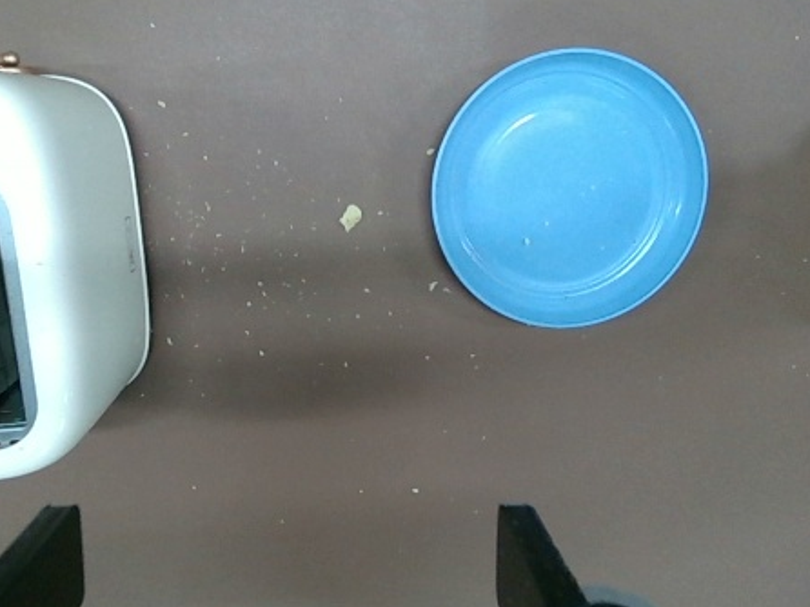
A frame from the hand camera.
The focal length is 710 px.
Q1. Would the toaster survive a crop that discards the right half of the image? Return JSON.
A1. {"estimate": "yes"}

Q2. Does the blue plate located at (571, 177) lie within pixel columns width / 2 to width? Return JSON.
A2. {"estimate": "yes"}

